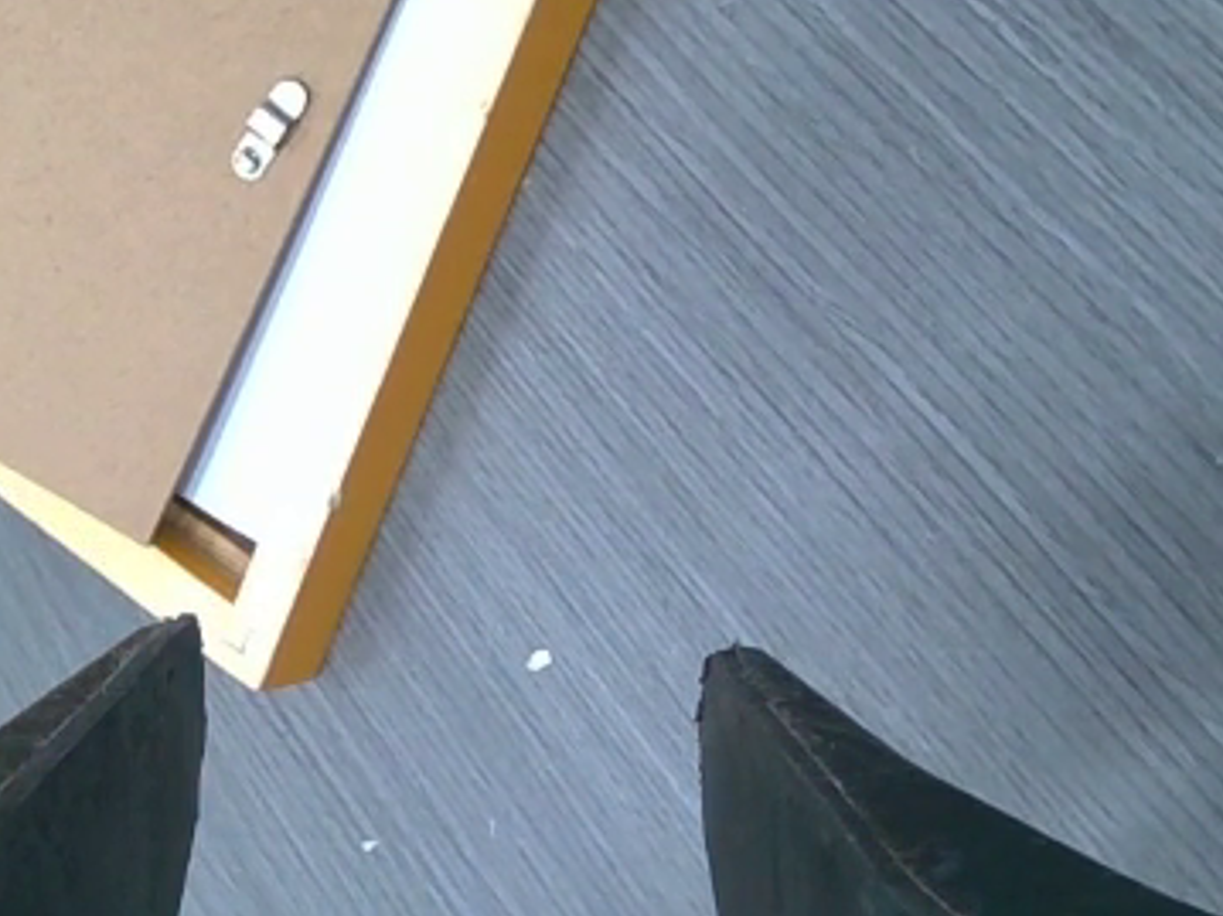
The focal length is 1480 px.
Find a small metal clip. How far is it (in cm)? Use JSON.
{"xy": [284, 103], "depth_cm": 30.5}
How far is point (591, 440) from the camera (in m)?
0.291
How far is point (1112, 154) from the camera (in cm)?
23.7
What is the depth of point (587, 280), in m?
0.291
